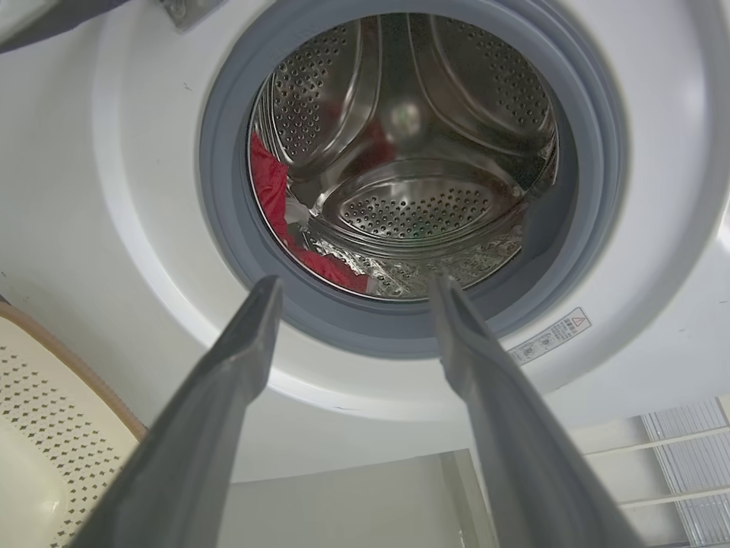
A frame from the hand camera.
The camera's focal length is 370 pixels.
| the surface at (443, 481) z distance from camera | 156 cm |
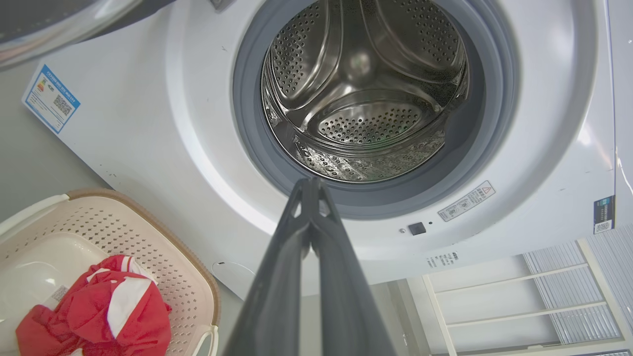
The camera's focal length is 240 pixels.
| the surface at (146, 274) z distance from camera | 43 cm |
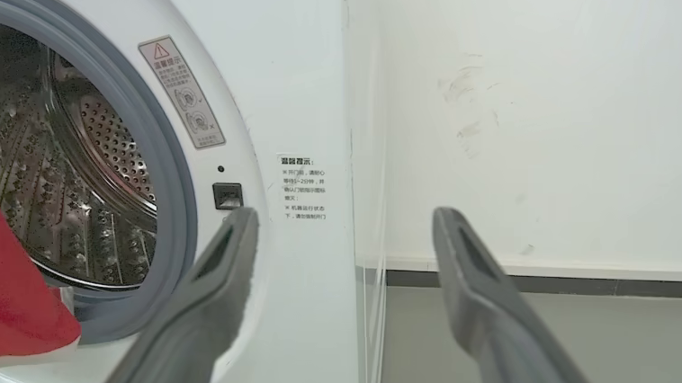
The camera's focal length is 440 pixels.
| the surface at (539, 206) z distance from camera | 92 cm |
